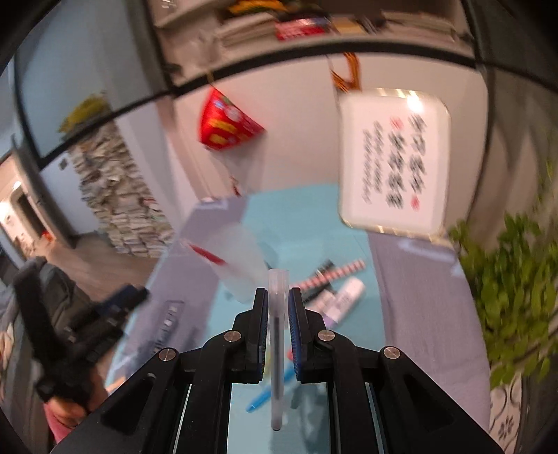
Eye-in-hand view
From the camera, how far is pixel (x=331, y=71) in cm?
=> The camera is 44.2 cm from pixel (x=331, y=71).
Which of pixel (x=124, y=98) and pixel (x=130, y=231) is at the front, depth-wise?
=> Pixel (x=124, y=98) is the nearer one.
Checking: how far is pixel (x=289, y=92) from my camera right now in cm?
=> Depth: 51.2 cm.
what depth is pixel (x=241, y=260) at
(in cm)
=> 26.3 cm.
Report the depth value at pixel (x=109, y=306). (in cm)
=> Approximately 17.9 cm.
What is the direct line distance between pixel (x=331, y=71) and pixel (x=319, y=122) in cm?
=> Approximately 16.5 cm.
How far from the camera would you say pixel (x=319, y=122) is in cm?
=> 56.0 cm, roughly.
